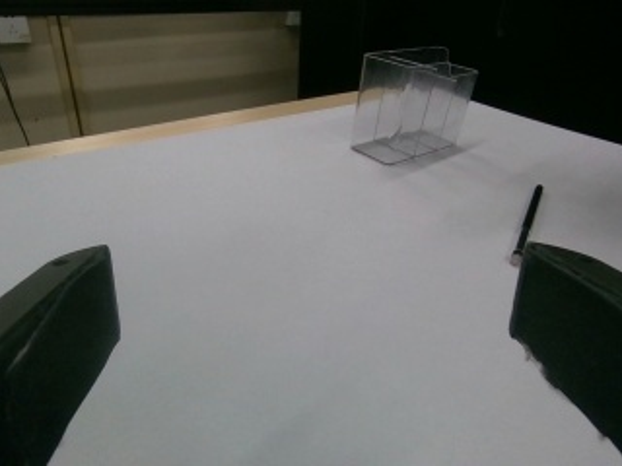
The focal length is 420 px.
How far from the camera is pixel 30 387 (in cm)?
5.8

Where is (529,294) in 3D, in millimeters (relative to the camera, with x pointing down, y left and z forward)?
(13, -44, 90)

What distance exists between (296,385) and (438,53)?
0.42 m

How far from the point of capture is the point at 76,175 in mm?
363

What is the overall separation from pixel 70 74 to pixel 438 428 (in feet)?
4.91

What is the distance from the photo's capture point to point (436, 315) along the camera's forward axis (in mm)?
266

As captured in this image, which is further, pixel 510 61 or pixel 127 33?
pixel 127 33

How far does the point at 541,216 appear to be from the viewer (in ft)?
1.28

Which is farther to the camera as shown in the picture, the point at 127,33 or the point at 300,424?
the point at 127,33

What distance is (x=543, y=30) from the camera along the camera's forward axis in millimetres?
858

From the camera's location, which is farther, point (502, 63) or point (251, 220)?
point (502, 63)

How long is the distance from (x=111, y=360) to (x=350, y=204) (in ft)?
0.76

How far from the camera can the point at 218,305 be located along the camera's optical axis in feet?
0.82

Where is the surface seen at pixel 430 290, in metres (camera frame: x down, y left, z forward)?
(0.038, -0.078, 0.286)

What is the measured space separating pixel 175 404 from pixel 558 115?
3.050 feet

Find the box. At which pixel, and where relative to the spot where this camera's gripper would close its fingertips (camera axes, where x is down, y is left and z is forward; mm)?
(413, 105), offset (-133, -100, 312)

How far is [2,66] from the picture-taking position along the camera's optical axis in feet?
3.75

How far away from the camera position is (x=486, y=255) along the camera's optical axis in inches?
12.94
